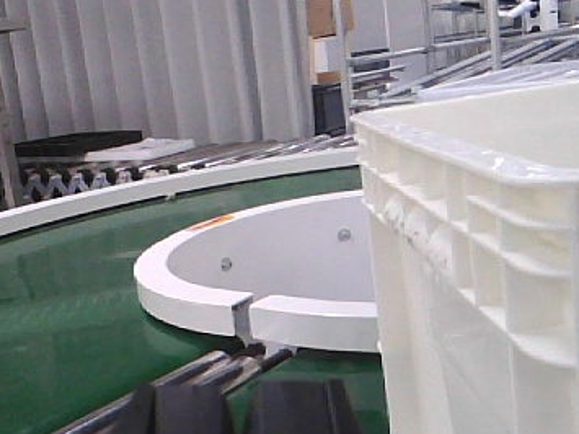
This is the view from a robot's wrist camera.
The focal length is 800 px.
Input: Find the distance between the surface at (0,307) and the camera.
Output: 99.0 centimetres.
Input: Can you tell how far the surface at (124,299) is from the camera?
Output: 95.8 centimetres.
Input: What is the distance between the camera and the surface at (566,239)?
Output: 22.1 centimetres.
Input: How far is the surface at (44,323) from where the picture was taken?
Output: 90.4 centimetres.
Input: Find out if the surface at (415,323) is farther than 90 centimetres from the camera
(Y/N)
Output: N.
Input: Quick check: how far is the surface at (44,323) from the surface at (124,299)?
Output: 10.0 centimetres.
